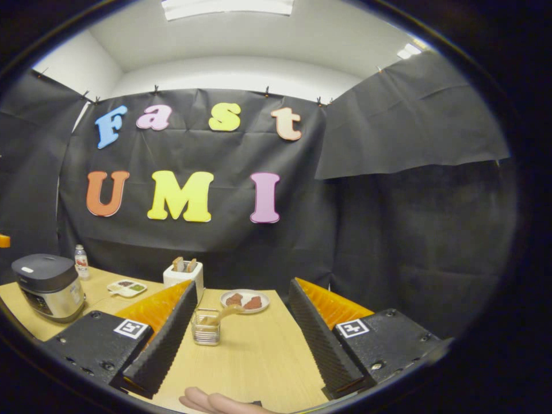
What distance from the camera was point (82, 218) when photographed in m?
0.59

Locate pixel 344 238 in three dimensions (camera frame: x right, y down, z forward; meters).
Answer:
(0.377, 0.188, 0.930)

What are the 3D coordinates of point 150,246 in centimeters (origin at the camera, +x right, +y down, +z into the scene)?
(-62.6, 23.0, 75.0)

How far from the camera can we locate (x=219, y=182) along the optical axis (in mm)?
911

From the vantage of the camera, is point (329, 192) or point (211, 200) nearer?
point (211, 200)

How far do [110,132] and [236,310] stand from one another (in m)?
1.26

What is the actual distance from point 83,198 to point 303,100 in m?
1.59

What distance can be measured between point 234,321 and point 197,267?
278 mm

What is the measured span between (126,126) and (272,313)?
53.09 inches

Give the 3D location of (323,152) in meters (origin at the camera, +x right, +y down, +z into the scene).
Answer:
(0.292, -0.363, 1.021)

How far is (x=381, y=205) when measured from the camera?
731 mm

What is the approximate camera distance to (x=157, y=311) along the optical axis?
7.5cm

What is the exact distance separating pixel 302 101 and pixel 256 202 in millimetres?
874

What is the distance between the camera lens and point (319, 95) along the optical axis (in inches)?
44.57

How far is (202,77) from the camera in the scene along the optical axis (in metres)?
0.91

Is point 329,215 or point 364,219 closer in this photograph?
point 364,219

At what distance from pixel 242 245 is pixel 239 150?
573mm

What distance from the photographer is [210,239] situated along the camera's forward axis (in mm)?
855

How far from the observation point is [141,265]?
2.366ft

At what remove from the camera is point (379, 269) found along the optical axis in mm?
686
